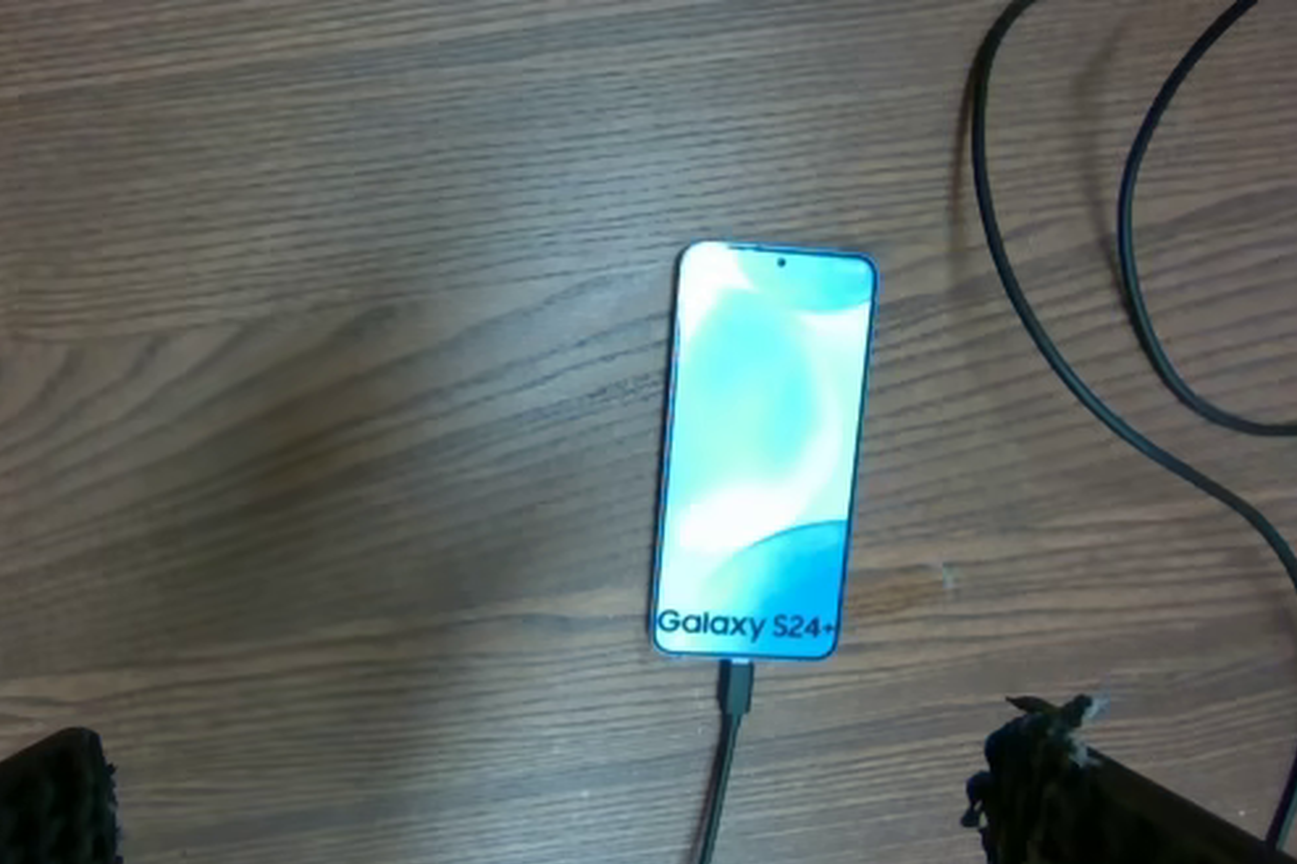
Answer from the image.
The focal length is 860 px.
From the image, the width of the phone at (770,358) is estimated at 7 cm.
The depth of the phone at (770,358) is 32 cm.
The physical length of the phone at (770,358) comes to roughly 16 cm.
